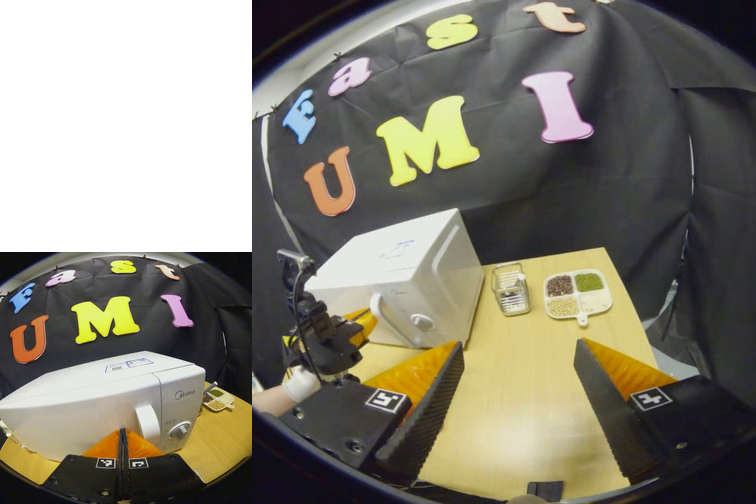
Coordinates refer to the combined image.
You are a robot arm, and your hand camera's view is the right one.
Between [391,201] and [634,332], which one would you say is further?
[391,201]

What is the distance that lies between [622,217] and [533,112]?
1.663 ft

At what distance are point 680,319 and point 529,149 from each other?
128.7 centimetres

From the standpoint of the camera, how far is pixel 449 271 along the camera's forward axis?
0.468m

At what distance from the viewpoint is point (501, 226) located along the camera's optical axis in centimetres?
78.8

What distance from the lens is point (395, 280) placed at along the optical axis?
34.4 centimetres

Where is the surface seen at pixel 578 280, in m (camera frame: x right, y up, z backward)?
(0.199, -0.086, -0.571)

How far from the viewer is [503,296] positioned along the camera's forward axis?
0.527 meters

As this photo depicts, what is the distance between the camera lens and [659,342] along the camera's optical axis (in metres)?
0.983

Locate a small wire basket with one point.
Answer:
(510, 288)

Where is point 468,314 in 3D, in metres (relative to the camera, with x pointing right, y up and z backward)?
(-0.086, -0.171, -0.517)

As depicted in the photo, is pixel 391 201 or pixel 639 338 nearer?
pixel 639 338

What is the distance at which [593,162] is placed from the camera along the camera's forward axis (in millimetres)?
621

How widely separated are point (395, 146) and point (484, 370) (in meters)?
0.859

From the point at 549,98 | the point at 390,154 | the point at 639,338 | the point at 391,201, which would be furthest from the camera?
the point at 391,201

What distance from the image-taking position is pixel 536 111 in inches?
21.90

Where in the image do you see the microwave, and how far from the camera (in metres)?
(410,277), 0.342 metres

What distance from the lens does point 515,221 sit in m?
0.772

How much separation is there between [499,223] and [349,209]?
68.0 centimetres
